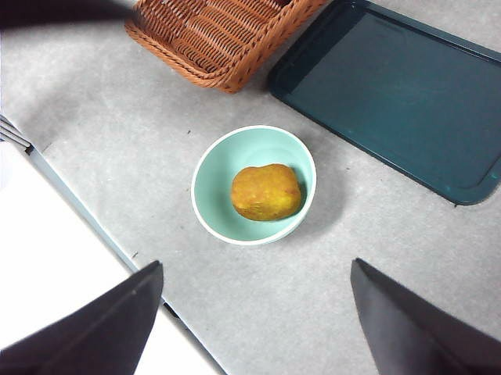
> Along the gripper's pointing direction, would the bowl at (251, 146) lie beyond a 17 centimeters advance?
Yes
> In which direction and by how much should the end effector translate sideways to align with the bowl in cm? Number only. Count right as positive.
-0.6
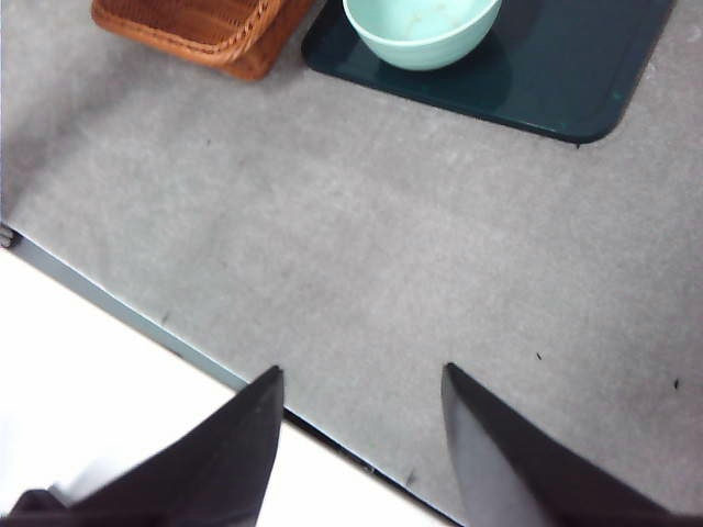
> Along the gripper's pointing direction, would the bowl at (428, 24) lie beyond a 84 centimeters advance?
No
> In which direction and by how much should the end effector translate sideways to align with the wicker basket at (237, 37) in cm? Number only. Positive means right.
-9.3
